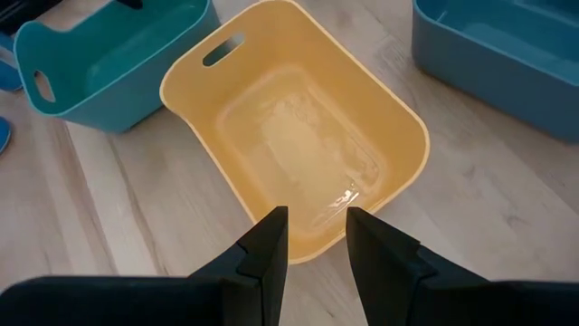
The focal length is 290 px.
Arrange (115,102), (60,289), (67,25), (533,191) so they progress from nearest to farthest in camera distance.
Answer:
(60,289)
(533,191)
(115,102)
(67,25)

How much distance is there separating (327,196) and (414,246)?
20.5 centimetres

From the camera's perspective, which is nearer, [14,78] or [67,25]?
[14,78]

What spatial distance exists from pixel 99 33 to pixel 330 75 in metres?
0.29

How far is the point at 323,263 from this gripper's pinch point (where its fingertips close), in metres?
0.17

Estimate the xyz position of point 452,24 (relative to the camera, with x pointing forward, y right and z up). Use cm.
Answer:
(30.1, 16.9, 14.5)

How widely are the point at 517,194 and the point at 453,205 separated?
52 mm

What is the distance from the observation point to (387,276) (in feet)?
0.23

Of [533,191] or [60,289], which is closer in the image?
[60,289]

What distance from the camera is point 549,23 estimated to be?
27.9cm

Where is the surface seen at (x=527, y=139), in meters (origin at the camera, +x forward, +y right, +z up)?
(0.256, 0.210, 0.023)

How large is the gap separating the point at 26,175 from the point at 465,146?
0.49 meters

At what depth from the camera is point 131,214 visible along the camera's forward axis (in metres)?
0.31

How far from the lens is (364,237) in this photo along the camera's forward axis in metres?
0.09

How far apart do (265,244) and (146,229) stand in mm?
277

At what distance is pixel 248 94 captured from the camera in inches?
12.88

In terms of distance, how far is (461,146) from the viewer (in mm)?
265

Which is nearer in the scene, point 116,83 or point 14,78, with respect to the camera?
point 116,83

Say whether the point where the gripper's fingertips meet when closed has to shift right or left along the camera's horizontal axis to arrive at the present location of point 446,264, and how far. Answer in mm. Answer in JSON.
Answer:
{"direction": "right", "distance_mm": 24}

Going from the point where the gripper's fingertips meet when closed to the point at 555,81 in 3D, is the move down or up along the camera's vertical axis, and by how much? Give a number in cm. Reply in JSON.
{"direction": "up", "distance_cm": 7.3}

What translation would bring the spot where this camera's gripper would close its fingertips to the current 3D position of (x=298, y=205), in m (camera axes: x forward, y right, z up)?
(0.171, -0.002, -0.020)

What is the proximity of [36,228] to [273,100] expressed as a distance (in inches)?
12.15

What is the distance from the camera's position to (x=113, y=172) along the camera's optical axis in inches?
13.13

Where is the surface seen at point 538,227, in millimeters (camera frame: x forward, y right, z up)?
(235, 202, -51)

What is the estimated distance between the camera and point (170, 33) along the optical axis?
0.37m

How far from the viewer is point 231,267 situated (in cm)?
6.1

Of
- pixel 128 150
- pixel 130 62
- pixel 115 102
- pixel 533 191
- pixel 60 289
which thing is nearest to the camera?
pixel 60 289
